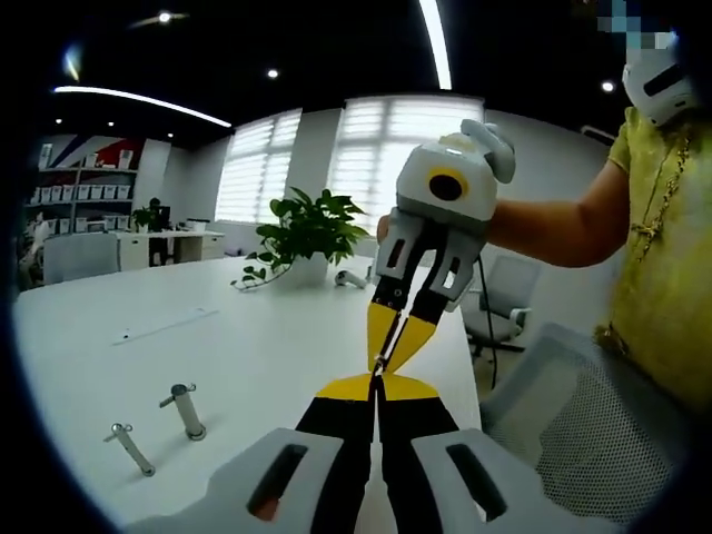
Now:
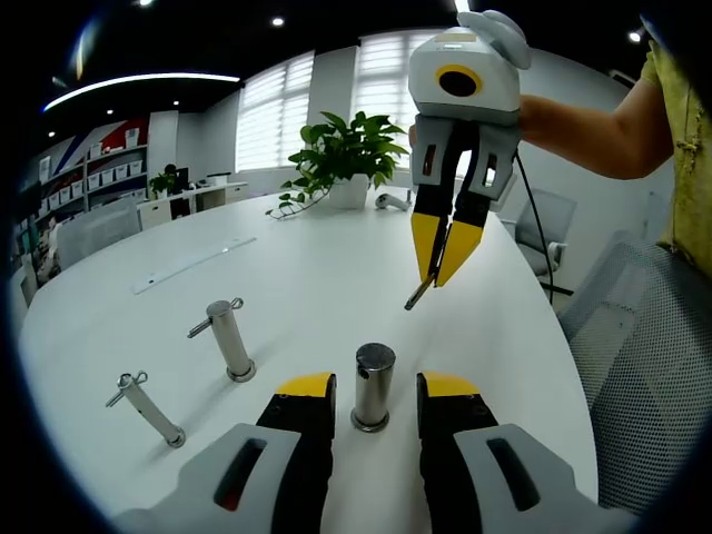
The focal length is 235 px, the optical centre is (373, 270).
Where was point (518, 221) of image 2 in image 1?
[485, 288]
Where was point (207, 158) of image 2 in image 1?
[190, 199]
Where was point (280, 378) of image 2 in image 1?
[224, 442]
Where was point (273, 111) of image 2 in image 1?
[256, 165]
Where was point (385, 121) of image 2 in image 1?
[347, 201]
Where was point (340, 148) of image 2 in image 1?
[303, 227]
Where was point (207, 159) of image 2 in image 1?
[190, 201]
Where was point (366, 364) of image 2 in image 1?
hidden
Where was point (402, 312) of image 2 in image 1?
hidden
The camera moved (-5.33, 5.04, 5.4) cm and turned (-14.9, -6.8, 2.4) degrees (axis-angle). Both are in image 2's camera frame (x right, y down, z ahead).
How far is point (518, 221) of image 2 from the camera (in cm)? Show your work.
Same point in image 1: (485, 288)
Lens distortion: too large to triangulate
Depth: about 157.8 cm
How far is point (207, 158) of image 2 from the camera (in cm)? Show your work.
Same point in image 1: (190, 199)
Lens distortion: too large to triangulate
Depth: about 355.9 cm
